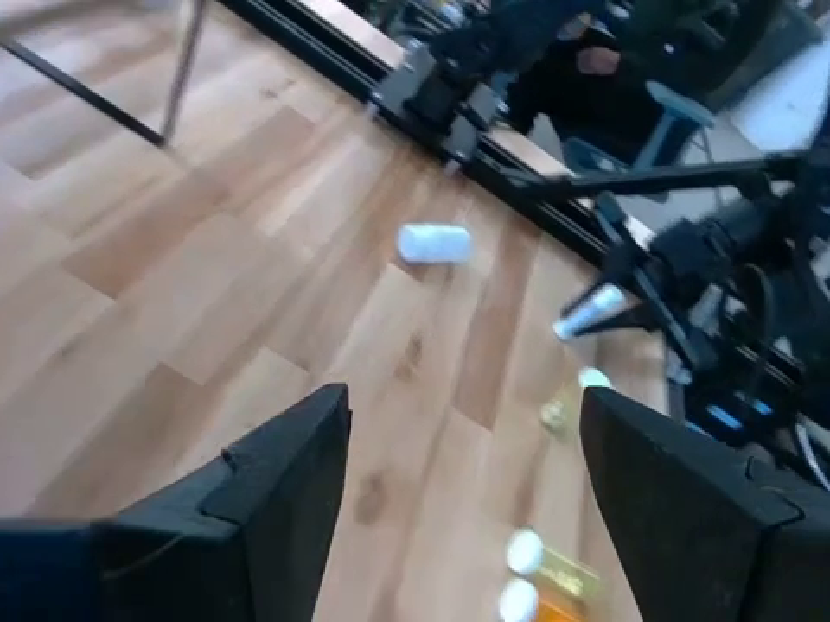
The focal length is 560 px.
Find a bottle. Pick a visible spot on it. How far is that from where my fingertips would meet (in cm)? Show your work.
Where the fingertips would meet: pixel (477, 413), depth ≈ 11.0 cm
Bottle: pixel (431, 242), depth ≈ 49.3 cm
Ahead = object depth − fingertip depth = 49.3 − 11.0 = 38.3 cm
Right of the fingertips ≈ -0.5 cm
Down from the fingertips ≈ -8.3 cm
Straight-line distance = √(ahead² + right² + down²) = √(38.3² + (-0.5)² + (-8.3)²) = 39.2 cm
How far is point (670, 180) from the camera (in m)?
0.58
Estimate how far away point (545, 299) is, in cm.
57.4
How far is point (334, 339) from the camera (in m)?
0.41
